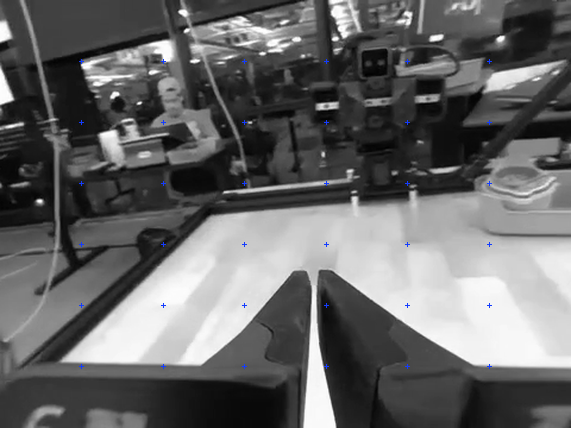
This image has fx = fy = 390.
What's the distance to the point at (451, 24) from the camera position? Roughly 107 centimeters
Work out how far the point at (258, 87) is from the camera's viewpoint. Roughly 355 centimeters
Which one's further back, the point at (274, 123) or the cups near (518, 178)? The point at (274, 123)
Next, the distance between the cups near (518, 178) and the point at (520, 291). Roughly 17 centimeters
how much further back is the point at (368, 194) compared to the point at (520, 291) Roughly 35 centimeters
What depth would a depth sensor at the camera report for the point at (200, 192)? Roughly 289 centimeters
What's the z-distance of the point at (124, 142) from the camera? Roughly 215 centimeters
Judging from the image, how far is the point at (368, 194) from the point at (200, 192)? Roughly 229 centimeters
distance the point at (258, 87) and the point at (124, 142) Roughly 172 centimeters
